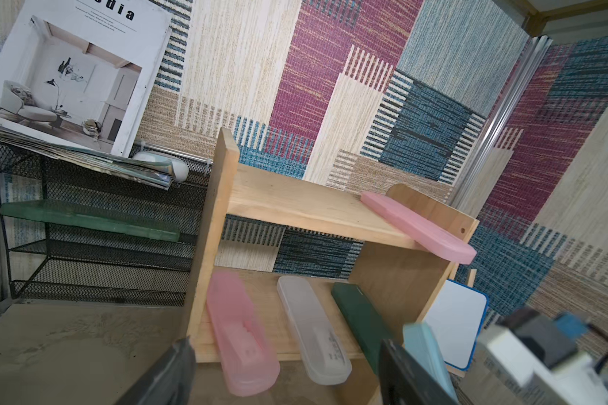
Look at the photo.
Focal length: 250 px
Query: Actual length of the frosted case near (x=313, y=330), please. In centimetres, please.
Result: 21.4 centimetres
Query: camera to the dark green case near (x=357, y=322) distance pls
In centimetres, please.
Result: 46.8 centimetres
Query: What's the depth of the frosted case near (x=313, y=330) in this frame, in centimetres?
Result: 41.8 centimetres
